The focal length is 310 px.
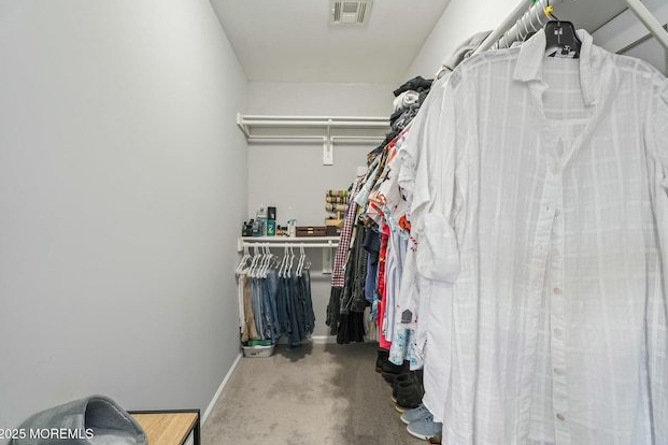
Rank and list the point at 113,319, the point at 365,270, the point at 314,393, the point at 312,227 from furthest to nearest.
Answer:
the point at 312,227 > the point at 314,393 > the point at 365,270 > the point at 113,319

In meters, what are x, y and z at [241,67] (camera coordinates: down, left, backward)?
(-1.41, 0.84, -2.79)

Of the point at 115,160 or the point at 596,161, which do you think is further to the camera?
the point at 115,160

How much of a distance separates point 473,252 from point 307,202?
2400mm

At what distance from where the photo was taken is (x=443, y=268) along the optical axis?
0.79 metres

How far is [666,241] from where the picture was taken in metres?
0.74

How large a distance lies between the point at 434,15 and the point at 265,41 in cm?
126

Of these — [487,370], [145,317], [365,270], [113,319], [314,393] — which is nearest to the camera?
[487,370]

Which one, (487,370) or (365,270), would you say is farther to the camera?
(365,270)

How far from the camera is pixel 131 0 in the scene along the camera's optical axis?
45.3 inches

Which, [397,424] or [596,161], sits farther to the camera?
[397,424]

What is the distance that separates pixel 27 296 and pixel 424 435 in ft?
6.08

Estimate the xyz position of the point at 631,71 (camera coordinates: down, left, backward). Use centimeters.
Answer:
(-39, -77, -81)

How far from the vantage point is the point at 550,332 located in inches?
31.7

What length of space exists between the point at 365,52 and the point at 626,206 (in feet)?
7.53

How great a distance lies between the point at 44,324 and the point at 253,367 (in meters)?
2.03

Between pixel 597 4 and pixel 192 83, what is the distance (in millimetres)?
1775

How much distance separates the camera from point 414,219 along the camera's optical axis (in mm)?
905

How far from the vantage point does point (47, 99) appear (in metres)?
0.78

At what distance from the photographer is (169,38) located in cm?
145

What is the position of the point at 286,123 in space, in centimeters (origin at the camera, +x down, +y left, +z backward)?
(-92, 44, -284)

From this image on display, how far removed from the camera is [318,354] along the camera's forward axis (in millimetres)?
2812

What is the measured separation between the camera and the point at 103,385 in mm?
955
